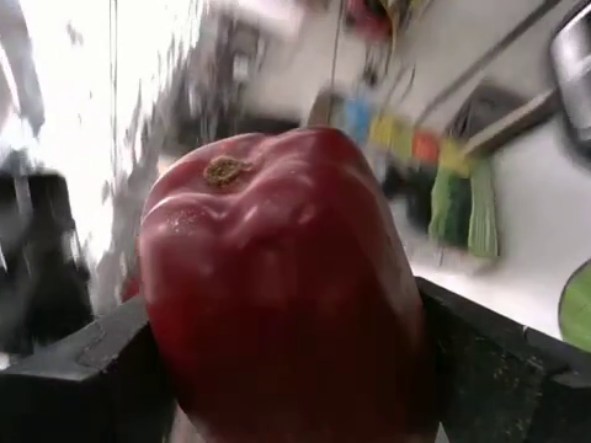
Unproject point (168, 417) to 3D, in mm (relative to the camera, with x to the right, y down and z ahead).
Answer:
(-28, 44, 85)

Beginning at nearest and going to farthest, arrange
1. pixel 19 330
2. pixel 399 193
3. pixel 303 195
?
pixel 303 195 < pixel 19 330 < pixel 399 193

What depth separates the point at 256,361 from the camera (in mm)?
72

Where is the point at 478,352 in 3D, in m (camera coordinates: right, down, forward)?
(0.034, 0.025, 0.077)

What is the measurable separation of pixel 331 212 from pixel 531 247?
0.523 m

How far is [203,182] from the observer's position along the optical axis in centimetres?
8.2

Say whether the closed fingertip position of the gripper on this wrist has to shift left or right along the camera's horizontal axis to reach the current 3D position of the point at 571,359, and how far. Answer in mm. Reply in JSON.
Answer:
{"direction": "right", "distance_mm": 43}

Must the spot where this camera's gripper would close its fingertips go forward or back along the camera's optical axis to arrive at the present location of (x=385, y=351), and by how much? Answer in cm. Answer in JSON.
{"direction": "back", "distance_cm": 3.3}

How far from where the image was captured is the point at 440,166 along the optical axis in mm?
555

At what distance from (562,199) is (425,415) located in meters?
0.500

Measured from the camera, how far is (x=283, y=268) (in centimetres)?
6.9

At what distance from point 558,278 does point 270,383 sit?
49.5cm

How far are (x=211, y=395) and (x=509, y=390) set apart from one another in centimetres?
5.3

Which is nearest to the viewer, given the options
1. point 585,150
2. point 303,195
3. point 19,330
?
point 303,195

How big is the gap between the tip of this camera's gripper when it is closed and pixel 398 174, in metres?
0.444

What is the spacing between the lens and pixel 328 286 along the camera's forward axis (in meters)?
0.071

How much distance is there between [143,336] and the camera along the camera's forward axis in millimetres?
70

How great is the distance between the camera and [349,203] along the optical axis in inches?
2.86

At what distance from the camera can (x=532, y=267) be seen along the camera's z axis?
1.650ft

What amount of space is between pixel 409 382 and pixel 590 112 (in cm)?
27.1

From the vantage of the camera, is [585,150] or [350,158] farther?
[585,150]

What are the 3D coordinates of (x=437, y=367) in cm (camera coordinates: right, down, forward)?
(3.1, 3.2, 9.0)

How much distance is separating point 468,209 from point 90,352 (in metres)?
0.552

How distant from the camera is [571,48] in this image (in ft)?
0.973

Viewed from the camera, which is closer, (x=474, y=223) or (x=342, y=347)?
(x=342, y=347)

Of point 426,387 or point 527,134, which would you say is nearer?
point 426,387

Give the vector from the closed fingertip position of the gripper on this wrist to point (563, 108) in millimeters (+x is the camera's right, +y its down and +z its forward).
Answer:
(184, -97, 182)
